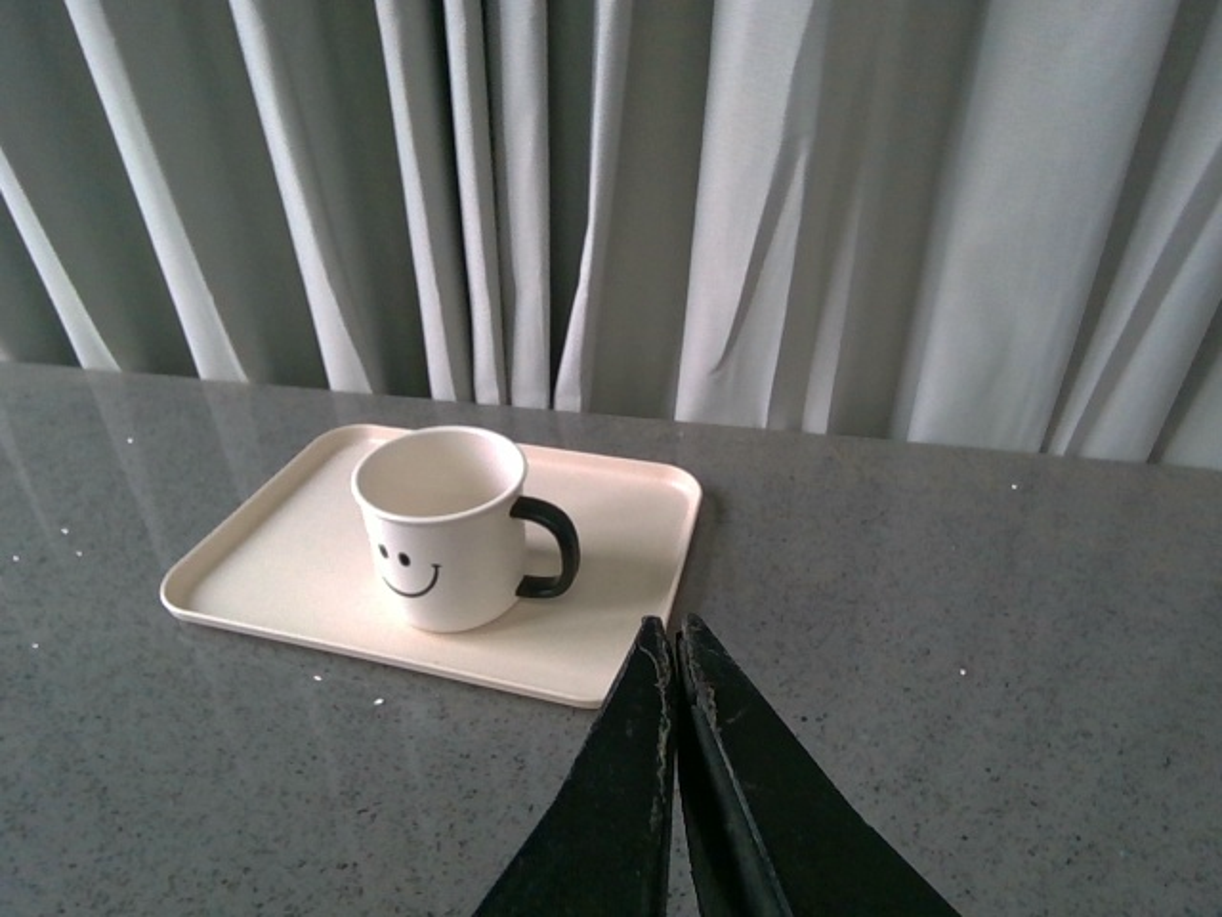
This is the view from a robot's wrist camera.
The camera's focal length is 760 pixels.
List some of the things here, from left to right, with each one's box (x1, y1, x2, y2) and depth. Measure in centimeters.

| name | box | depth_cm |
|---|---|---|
| gray curtain | [0, 0, 1222, 468] | 50.0 |
| beige tray | [160, 426, 701, 707] | 48.8 |
| white smiley face mug | [351, 426, 580, 632] | 47.3 |

